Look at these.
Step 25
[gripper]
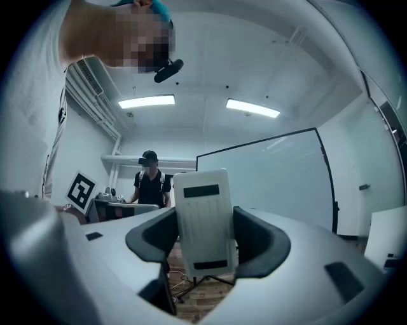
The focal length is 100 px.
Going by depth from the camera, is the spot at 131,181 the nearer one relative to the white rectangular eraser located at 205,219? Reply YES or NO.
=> NO
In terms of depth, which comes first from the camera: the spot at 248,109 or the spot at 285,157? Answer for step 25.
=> the spot at 285,157
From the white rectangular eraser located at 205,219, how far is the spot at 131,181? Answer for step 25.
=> around 10.7 ft
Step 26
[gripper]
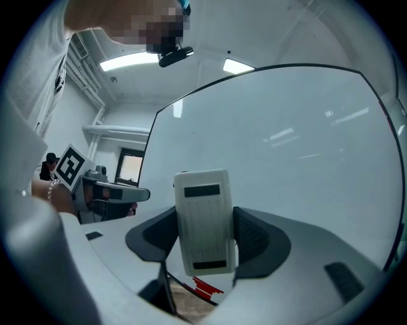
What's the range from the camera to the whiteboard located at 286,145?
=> around 0.6 ft
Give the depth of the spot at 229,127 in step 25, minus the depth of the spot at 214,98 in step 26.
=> 8.5 ft
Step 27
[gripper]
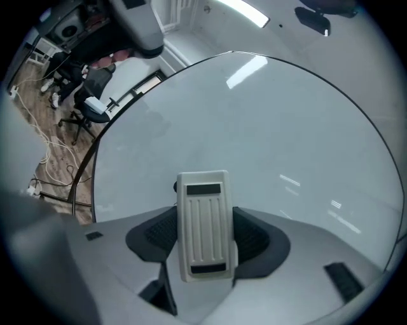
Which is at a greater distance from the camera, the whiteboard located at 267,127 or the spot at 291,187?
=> the whiteboard located at 267,127
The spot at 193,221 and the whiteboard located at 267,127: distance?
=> around 0.5 ft
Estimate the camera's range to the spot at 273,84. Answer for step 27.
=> around 0.6 ft
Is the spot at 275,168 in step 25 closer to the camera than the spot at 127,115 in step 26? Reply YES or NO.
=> YES
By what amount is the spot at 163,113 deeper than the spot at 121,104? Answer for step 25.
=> around 3.2 ft
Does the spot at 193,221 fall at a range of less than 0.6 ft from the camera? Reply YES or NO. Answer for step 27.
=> YES
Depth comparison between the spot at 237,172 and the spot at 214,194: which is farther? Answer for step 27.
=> the spot at 237,172
